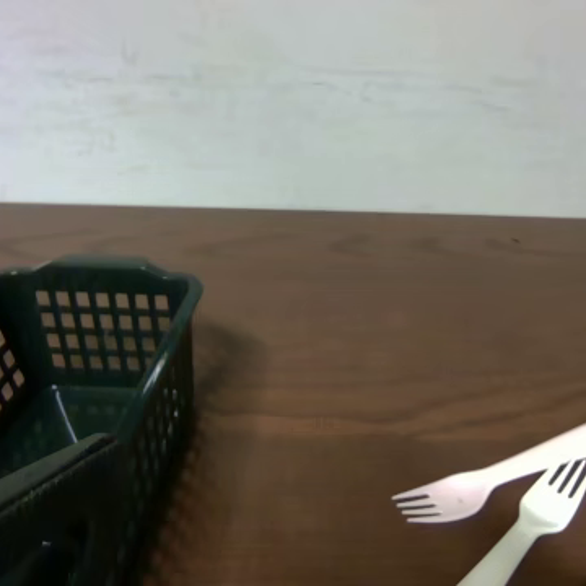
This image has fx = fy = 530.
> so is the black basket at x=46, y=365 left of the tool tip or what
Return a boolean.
True
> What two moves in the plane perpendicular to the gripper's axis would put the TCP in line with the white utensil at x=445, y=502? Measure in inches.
Move 1.5 inches right and 6.1 inches down.
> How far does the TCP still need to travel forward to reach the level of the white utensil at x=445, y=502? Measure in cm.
14.3 centimeters more.
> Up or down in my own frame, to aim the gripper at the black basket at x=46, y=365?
It's down in the gripper's frame.
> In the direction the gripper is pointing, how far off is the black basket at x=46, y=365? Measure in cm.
Roughly 21.2 centimeters.
